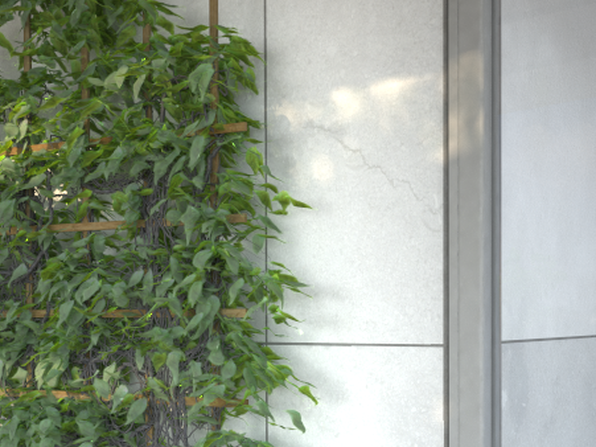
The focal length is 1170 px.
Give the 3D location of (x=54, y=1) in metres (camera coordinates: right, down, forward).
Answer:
(-0.62, -0.56, 3.04)

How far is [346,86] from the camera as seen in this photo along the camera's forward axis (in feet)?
8.89

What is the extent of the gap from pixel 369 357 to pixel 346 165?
44cm

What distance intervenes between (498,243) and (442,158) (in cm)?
23

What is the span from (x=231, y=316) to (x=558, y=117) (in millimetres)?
839

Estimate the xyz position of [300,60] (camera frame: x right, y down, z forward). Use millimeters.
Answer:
(6, -378, 2783)

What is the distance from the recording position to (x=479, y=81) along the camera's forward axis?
251 centimetres

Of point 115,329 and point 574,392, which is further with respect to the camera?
point 115,329

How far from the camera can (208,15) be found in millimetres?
2939

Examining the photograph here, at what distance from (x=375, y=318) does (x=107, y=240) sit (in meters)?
0.75

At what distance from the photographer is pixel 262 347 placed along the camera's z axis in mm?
2705

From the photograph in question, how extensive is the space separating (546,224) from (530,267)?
10 centimetres

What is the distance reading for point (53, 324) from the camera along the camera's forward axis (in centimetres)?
288

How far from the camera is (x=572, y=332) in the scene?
7.88 ft

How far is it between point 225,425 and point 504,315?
77 cm

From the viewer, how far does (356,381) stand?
2648mm

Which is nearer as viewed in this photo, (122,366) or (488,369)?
(488,369)

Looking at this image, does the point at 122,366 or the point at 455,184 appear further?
the point at 122,366

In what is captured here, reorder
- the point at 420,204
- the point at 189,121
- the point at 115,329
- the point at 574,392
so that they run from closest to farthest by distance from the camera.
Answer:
the point at 574,392
the point at 420,204
the point at 189,121
the point at 115,329

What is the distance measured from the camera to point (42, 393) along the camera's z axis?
2.90 m

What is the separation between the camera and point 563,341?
2.41 m

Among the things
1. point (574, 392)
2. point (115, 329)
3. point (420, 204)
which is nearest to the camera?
point (574, 392)

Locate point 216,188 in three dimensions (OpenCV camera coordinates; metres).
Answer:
(-0.19, -0.08, 2.70)
